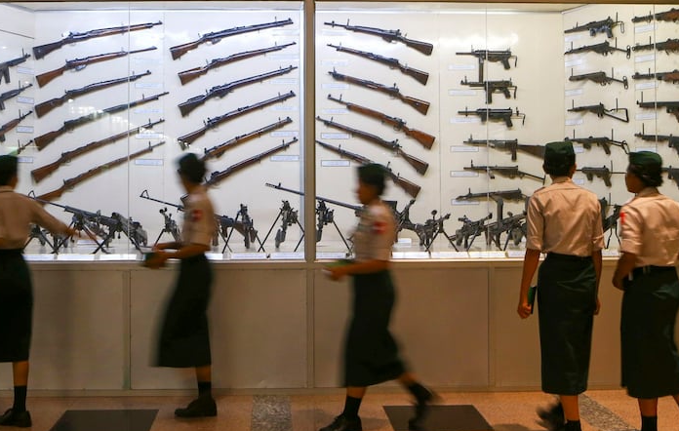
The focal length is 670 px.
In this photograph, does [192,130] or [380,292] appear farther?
[192,130]

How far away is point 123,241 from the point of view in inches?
205

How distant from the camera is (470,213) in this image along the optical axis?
18.2 ft

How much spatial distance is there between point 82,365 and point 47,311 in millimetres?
472

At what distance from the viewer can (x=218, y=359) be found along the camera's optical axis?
4905 millimetres

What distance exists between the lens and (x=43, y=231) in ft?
16.9

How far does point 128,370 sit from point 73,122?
2019mm

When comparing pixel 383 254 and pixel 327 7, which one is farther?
pixel 327 7

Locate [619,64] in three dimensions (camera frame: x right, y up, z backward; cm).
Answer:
(236, 127, -564)

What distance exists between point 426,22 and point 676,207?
8.57 ft

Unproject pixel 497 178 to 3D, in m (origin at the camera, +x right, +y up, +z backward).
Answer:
(1.31, 0.31, -5.60)

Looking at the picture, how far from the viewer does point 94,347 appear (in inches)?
193

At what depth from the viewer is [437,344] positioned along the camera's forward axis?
5000 mm

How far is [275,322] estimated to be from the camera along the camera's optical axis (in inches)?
194

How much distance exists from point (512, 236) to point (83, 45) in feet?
12.4

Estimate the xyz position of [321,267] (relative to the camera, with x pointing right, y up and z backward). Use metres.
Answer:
(-0.13, -0.38, -4.94)

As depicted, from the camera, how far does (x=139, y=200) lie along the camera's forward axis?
17.3ft

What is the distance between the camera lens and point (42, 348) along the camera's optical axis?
192 inches

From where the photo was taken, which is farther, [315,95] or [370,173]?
[315,95]

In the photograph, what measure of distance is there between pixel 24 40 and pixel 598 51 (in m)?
4.65

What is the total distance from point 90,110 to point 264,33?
153 centimetres
